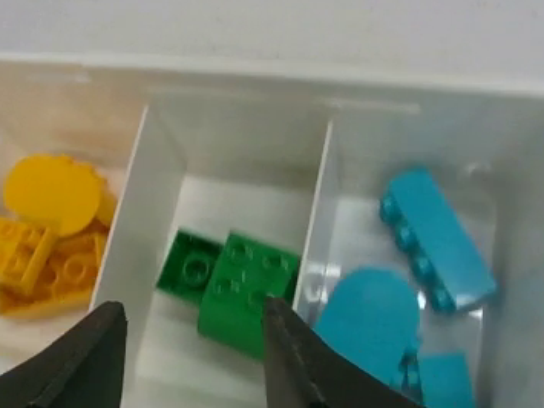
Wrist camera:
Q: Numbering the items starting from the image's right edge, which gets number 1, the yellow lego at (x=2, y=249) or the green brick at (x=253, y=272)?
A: the green brick
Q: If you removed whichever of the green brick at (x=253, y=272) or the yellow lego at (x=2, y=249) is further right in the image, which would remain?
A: the yellow lego
